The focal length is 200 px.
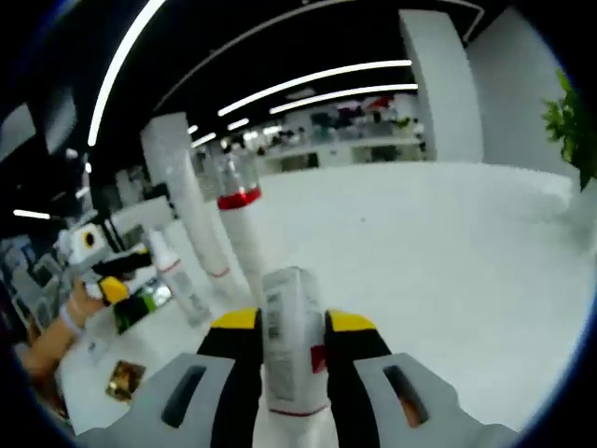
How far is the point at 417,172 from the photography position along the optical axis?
598mm

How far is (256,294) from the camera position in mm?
215

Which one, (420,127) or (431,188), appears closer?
(431,188)

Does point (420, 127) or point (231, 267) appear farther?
point (420, 127)

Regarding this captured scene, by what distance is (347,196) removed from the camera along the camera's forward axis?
1.658 feet

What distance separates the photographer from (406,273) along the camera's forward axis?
0.211 metres

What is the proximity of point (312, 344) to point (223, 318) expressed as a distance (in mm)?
48

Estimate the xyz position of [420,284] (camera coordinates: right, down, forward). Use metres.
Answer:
(0.143, 0.070, 0.189)

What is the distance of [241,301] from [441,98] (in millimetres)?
2634

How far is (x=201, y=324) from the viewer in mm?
205

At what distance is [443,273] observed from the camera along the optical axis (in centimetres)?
18.8

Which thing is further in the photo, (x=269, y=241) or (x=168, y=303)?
(x=168, y=303)

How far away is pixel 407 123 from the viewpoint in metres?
3.472

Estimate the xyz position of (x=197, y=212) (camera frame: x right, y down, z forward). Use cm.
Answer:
(-11.1, -1.3, 20.4)

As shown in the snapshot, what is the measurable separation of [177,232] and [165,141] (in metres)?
4.158

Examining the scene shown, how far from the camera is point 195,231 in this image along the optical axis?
0.701 feet

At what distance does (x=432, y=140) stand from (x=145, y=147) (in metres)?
5.344

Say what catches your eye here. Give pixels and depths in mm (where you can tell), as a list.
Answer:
- white tube [182, 186]: 192 mm
- gold foil packet [121, 378]
- red band [240, 199]
